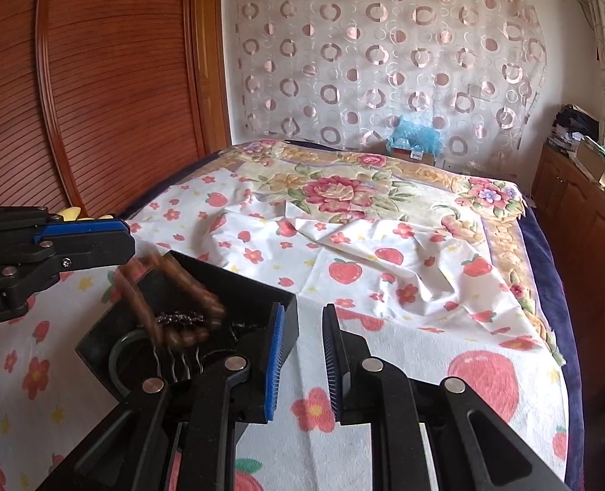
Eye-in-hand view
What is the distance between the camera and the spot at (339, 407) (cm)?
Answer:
6.8
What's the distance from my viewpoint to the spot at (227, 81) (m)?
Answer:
1.880
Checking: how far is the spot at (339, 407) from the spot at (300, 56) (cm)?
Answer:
207.5
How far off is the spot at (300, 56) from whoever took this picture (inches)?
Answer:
62.6
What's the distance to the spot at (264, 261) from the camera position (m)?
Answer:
0.663
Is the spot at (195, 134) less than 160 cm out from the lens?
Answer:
Yes.
